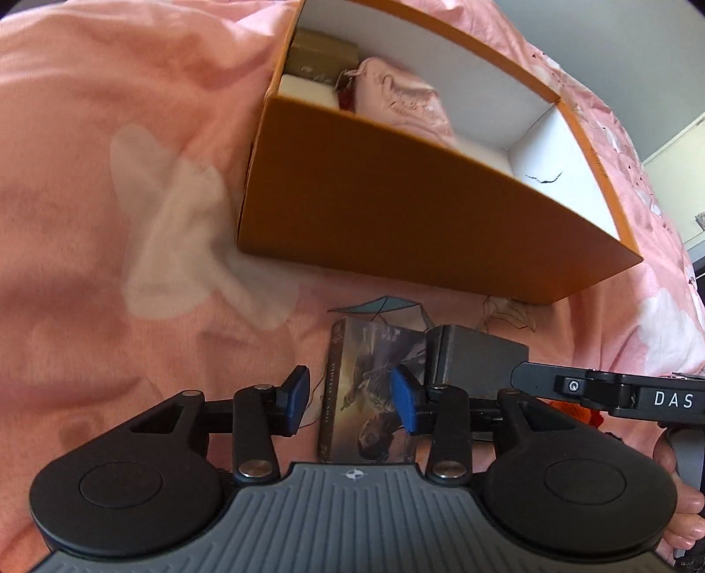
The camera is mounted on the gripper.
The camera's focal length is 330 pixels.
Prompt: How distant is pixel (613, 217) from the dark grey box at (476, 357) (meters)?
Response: Straight line: 0.190 m.

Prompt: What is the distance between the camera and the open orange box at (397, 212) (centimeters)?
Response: 14.1 cm, roughly.

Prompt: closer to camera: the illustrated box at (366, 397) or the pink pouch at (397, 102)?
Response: Looks like the illustrated box.

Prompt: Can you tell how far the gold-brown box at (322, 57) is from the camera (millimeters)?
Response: About 199 mm.

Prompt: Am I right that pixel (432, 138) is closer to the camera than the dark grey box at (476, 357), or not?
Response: no

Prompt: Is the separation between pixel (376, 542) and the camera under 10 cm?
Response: yes

